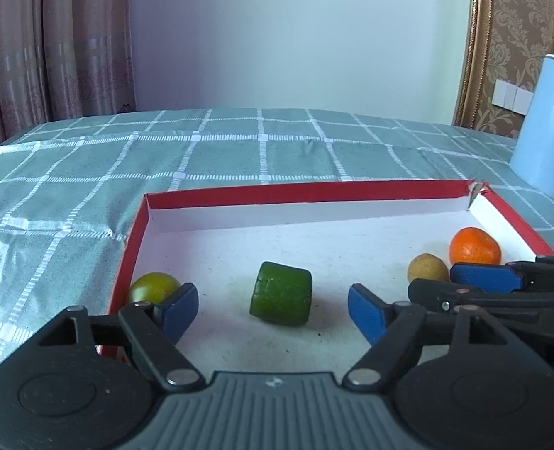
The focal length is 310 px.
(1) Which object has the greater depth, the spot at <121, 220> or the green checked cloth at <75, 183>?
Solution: green checked cloth at <75, 183>
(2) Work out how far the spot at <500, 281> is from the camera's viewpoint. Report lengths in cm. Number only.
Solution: 15.5
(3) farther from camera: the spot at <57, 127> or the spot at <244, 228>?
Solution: spot at <57, 127>
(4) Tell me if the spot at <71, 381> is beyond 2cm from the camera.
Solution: yep
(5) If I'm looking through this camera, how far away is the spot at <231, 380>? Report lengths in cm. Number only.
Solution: 6.1
